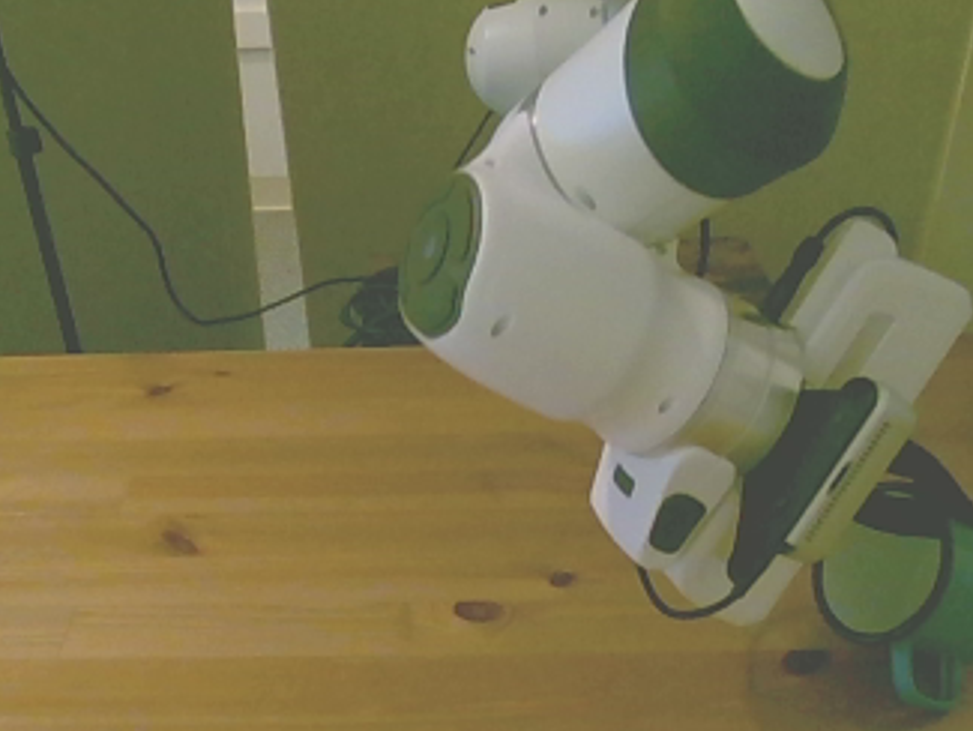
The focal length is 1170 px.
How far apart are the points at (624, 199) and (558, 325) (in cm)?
7.2
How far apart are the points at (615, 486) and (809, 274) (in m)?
0.134
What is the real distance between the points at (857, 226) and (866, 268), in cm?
2.1
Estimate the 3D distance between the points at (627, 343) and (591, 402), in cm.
3.2
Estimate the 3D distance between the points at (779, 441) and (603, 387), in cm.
10.1
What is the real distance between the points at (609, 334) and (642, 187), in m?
0.067
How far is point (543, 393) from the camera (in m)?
0.496
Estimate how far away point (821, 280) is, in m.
0.536
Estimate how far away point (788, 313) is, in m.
0.541
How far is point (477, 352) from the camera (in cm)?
48.1
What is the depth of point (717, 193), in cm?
49.1
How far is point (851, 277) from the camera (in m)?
0.524
